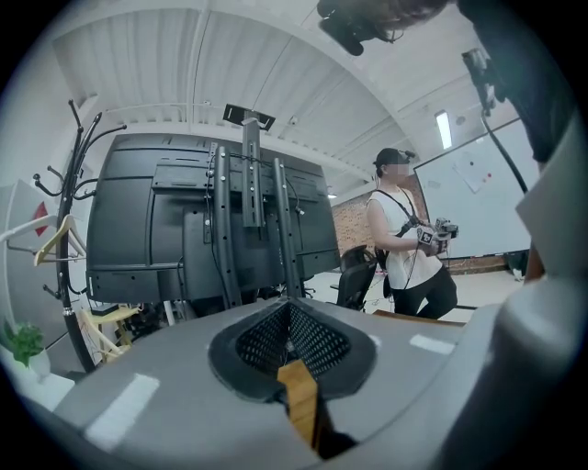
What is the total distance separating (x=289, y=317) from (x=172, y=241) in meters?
0.470

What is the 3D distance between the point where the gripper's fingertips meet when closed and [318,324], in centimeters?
3.5

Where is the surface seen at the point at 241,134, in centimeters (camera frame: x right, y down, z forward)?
(-78.4, -149.0, 175.9)

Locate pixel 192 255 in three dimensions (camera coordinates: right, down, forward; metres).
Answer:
(-0.311, 0.070, 0.371)

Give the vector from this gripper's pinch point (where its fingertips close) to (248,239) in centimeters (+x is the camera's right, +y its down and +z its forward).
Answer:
(-16.9, -3.2, 37.5)

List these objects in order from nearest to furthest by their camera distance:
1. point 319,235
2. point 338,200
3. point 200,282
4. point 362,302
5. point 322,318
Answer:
point 322,318
point 200,282
point 319,235
point 362,302
point 338,200

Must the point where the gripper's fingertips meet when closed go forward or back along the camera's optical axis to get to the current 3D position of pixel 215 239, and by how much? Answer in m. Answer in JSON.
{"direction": "forward", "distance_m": 0.240}

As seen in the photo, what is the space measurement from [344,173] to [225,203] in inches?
147.25

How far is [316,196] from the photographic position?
0.637 meters

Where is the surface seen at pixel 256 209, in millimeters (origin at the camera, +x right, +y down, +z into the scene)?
(-124, -80, 459)

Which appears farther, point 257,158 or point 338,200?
point 338,200

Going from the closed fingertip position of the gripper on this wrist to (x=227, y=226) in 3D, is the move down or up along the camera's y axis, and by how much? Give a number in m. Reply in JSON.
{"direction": "up", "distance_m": 0.072}

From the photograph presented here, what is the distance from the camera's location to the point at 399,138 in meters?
1.987

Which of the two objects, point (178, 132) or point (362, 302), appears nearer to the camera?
point (362, 302)

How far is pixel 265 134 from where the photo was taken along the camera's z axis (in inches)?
78.09

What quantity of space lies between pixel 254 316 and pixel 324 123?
254.5 cm

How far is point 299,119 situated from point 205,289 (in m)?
2.339

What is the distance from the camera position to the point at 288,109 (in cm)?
152.6

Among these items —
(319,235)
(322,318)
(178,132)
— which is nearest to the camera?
(322,318)

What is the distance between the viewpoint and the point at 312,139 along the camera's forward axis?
2205mm

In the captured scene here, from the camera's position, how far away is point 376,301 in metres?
2.174

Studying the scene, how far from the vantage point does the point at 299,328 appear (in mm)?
92

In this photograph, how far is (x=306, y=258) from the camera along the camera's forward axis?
613 mm

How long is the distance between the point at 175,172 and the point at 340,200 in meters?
4.637

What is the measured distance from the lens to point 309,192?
61.4cm

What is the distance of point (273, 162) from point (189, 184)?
30.9 centimetres
